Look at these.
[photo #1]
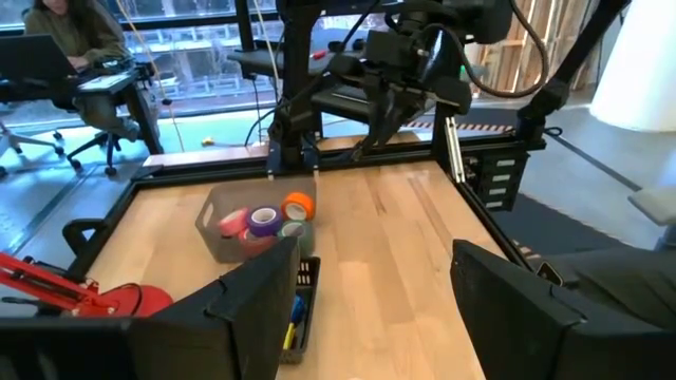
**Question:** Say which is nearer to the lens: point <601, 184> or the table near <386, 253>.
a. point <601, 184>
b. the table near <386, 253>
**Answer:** b. the table near <386, 253>

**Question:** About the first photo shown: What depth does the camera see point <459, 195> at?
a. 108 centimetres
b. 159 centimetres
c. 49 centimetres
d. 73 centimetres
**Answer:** d. 73 centimetres

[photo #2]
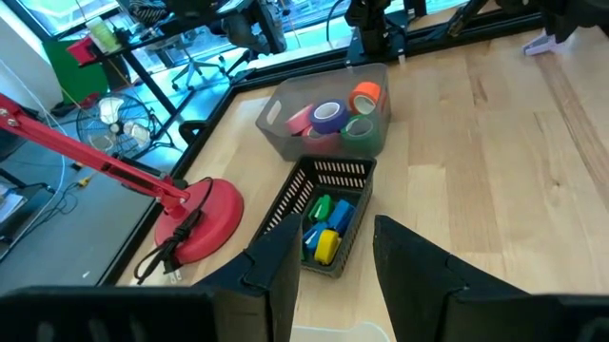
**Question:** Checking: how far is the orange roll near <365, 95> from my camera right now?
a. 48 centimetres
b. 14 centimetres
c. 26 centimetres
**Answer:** a. 48 centimetres

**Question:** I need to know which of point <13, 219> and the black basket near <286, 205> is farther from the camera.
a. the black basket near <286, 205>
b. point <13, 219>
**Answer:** b. point <13, 219>

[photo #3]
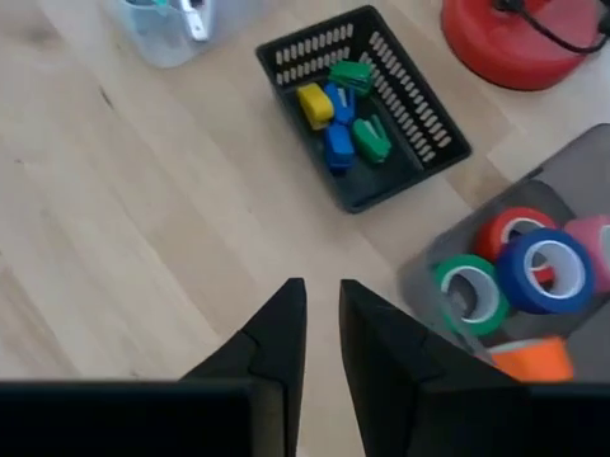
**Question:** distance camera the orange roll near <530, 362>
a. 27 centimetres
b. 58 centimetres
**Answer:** a. 27 centimetres

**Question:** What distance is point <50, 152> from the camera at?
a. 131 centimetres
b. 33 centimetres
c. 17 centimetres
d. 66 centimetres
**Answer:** b. 33 centimetres

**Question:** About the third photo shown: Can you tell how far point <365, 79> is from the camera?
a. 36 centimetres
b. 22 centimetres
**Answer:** a. 36 centimetres

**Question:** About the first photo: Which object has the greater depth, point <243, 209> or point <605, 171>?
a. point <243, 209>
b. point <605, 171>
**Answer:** b. point <605, 171>

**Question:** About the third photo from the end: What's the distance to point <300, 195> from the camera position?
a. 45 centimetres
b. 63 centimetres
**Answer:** b. 63 centimetres

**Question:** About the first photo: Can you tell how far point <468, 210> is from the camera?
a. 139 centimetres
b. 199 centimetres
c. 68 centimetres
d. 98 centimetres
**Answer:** c. 68 centimetres

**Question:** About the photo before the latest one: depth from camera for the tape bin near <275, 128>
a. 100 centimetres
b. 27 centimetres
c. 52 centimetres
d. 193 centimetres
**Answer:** c. 52 centimetres

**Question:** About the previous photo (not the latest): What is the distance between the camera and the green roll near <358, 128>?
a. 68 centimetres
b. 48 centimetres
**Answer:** b. 48 centimetres

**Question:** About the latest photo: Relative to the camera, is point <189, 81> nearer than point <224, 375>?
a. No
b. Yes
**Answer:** a. No

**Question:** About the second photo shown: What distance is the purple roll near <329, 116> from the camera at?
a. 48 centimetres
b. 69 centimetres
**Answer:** a. 48 centimetres

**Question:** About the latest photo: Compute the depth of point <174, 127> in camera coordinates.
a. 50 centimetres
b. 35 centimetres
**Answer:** b. 35 centimetres

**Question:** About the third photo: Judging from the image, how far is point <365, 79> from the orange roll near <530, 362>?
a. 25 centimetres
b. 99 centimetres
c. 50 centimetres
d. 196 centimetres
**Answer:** a. 25 centimetres

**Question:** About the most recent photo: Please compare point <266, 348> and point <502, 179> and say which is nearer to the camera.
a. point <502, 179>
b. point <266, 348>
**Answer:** b. point <266, 348>

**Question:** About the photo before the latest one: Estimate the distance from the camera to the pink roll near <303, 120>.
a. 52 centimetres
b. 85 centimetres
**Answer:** a. 52 centimetres

